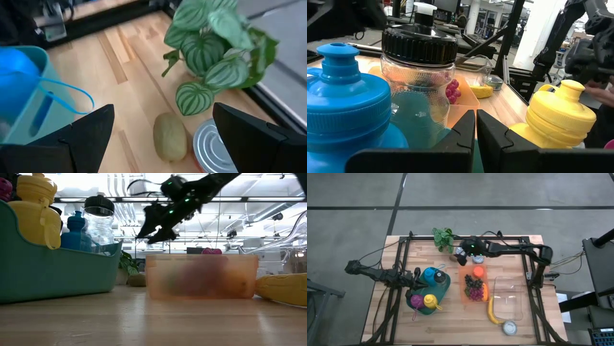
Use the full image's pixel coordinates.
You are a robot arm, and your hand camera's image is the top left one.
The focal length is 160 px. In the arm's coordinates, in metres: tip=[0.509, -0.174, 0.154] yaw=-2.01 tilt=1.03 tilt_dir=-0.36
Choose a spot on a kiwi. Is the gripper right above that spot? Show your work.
Kiwi: pixel (169, 136)
Going straight down, the gripper lands at: (172, 157)
Offset right in the image ≈ -0.001 m
Offset up in the image ≈ 0.024 m
Image right, in the arm's axes = (cos(yaw), sin(yaw)) = (cos(-2.01), sin(-2.01)) = (-0.425, -0.905)
Image up, in the arm's axes = (-sin(yaw), cos(yaw)) = (0.905, -0.425)
Move = offset right * image right + offset up * image up = -0.001 * (-0.425, -0.905) + 0.024 * (0.905, -0.425) = (0.022, -0.009) m
Target = tip + move = (0.509, -0.174) + (0.022, -0.009) = (0.531, -0.183) m
Length of the move = sqrt(0.022^2 + (-0.009)^2) = 0.024 m
Lined up (within 0.02 m)? 0.024 >= 0.02, so no
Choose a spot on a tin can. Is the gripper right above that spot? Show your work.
Tin can: pixel (216, 149)
Going straight down, the gripper lands at: (172, 157)
Offset right in the image ≈ 0.061 m
Offset up in the image ≈ 0.010 m
Image right, in the arm's axes = (cos(yaw), sin(yaw)) = (cos(-2.01), sin(-2.01)) = (-0.425, -0.905)
Image up, in the arm's axes = (-sin(yaw), cos(yaw)) = (0.905, -0.425)
Move = offset right * image right + offset up * image up = 0.061 * (-0.425, -0.905) + 0.010 * (0.905, -0.425) = (-0.017, -0.059) m
Target = tip + move = (0.509, -0.174) + (-0.017, -0.059) = (0.492, -0.233) m
Length of the move = sqrt((-0.017)^2 + (-0.059)^2) = 0.061 m
Lined up (within 0.02 m)? 0.061 >= 0.02, so no
